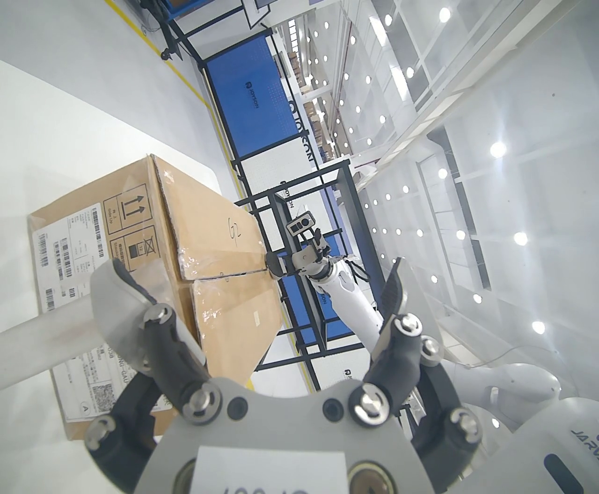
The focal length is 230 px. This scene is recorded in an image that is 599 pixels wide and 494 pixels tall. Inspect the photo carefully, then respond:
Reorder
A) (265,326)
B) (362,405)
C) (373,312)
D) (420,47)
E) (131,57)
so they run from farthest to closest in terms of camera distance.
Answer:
(420,47)
(131,57)
(373,312)
(265,326)
(362,405)

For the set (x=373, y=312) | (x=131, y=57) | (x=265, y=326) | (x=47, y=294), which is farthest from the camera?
(x=131, y=57)

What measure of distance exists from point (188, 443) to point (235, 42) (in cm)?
416.5

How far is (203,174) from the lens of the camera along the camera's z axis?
68.7 cm

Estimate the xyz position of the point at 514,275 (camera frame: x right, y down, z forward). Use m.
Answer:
(4.237, 0.449, 3.898)

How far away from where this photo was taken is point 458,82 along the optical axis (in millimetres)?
3324

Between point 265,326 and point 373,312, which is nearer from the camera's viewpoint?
point 265,326

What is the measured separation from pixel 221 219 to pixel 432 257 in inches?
239.79

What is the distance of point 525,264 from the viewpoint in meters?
3.675

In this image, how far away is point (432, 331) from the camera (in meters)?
0.085

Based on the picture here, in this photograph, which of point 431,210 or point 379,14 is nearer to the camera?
point 379,14

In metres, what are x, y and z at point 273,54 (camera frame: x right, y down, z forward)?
(-0.176, -2.695, 2.945)

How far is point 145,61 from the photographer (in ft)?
5.708

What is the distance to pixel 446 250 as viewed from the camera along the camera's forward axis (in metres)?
4.977

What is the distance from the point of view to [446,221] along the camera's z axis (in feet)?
15.577

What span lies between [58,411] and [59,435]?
0.022 metres

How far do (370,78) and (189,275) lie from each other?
619.6 centimetres

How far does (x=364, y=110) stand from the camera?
5052 millimetres

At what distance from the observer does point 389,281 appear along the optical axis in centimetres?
11.5

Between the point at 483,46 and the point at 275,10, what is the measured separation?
3053 mm

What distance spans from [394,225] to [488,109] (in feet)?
10.057

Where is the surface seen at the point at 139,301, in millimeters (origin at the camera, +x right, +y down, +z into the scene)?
(-52, 18, 78)

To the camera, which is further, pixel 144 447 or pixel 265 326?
pixel 265 326
